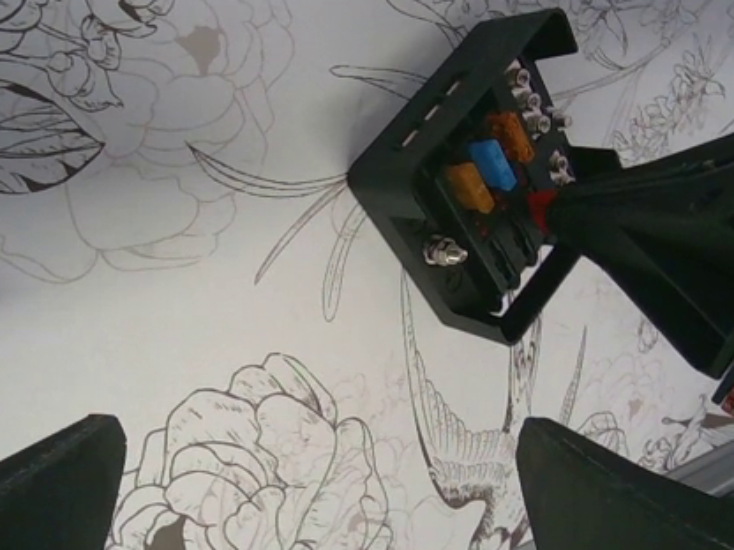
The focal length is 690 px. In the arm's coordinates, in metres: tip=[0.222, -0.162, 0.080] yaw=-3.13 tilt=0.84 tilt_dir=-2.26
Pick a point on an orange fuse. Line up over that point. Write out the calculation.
Orange fuse: at (466, 180)
Where the gripper would land: (157, 350)
Error right in the picture ≈ 0.096 m
Error up in the picture ≈ 0.049 m
Picture right, in the arm's axes = (cos(yaw), sin(yaw)) = (cos(-3.13), sin(-3.13)) = (-1.000, -0.012)
Picture up, in the arm's axes = (-sin(yaw), cos(yaw)) = (0.012, -1.000)
Move = error right · picture right + error up · picture up = 0.096 · (-1.000, -0.012) + 0.049 · (0.012, -1.000) = (-0.095, -0.050) m
Goal = tip + move = (0.222, -0.162) + (-0.095, -0.050) = (0.127, -0.212) m
Distance to move = √((-0.095)² + (-0.050)²) = 0.107 m
Already lined up (within 0.02 m)? 0.107 ≥ 0.02, so no
